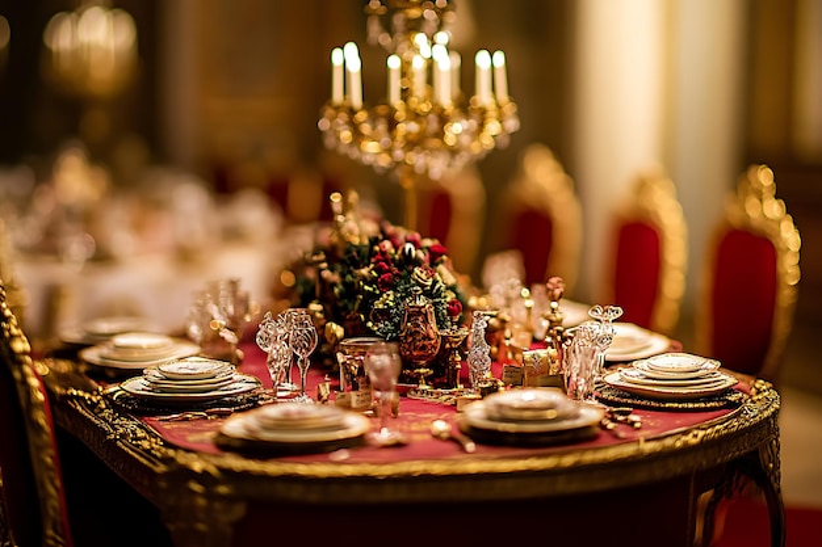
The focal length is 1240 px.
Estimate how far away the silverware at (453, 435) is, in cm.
247.7
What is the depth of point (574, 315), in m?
3.807
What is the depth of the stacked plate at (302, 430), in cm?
238.7
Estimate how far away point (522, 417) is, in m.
2.432
